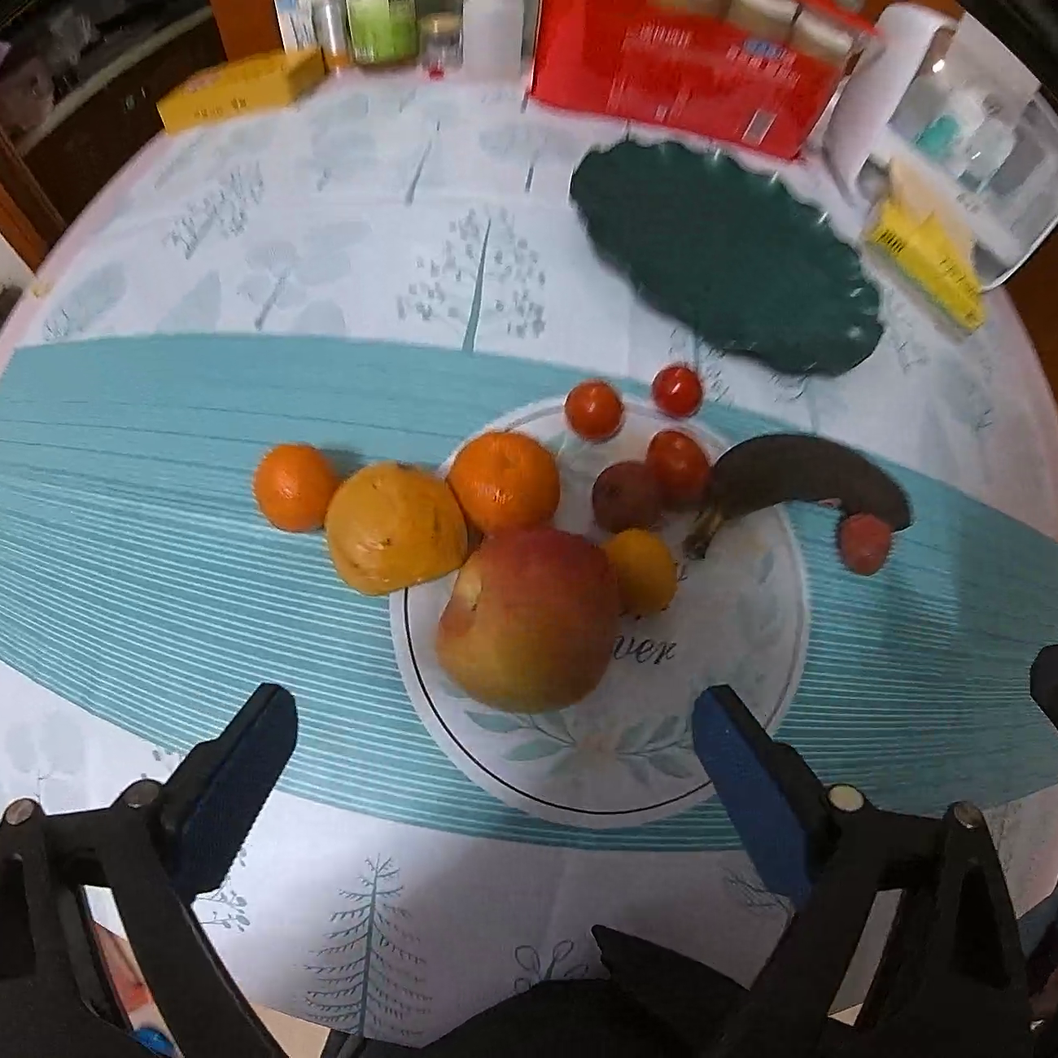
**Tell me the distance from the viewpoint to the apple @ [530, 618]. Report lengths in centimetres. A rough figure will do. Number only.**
16

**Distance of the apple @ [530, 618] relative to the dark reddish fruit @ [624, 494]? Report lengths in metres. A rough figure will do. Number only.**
0.08

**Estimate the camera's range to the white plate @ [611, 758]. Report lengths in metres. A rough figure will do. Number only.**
0.20

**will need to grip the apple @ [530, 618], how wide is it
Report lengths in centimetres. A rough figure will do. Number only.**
6

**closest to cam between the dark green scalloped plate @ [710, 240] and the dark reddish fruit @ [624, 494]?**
dark reddish fruit

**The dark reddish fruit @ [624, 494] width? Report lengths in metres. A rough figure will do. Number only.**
0.03

